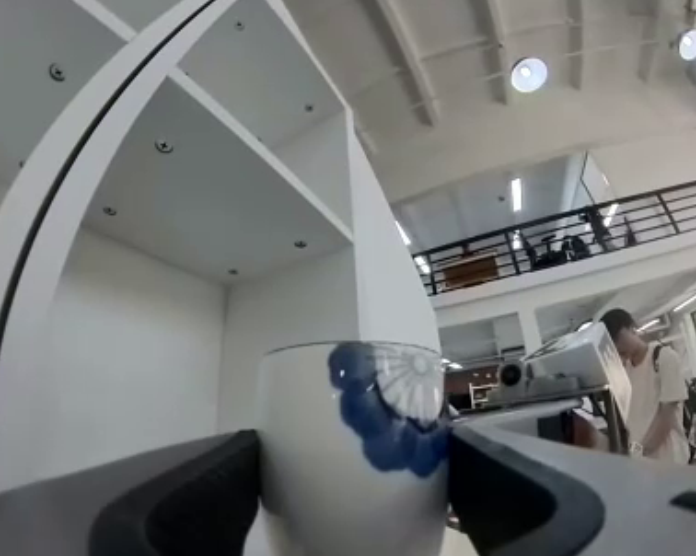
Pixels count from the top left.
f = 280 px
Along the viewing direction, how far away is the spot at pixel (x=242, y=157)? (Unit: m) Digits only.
0.218

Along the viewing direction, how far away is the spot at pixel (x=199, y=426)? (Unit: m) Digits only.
0.331

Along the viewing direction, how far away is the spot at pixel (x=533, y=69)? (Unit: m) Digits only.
2.771

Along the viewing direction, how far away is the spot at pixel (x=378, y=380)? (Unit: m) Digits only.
0.074

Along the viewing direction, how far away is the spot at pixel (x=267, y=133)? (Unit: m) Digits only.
0.518

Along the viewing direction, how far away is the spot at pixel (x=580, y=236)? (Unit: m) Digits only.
3.627

